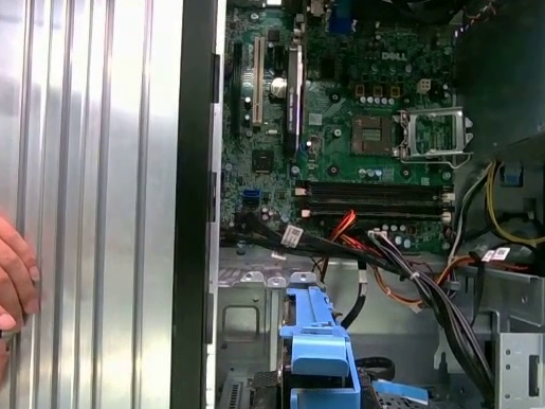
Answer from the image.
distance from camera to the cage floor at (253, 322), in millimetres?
Its depth is about 423 mm.
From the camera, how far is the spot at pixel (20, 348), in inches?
It's roughly 16.5 in from the lens.
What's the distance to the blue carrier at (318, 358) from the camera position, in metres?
0.122 m, roughly.
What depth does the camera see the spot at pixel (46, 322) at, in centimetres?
Its depth is about 42.2 cm.
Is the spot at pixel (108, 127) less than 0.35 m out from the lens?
no
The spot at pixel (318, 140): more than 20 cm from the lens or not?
yes
